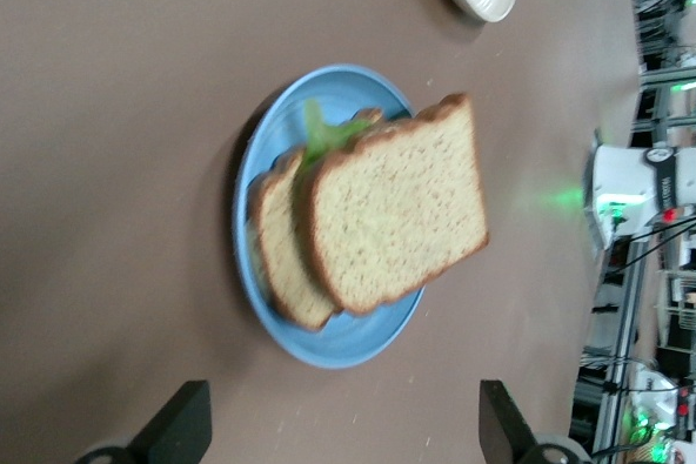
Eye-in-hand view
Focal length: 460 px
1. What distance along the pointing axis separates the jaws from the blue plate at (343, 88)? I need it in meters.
Approx. 0.171 meters.
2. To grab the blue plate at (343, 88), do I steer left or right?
Left, no doubt.
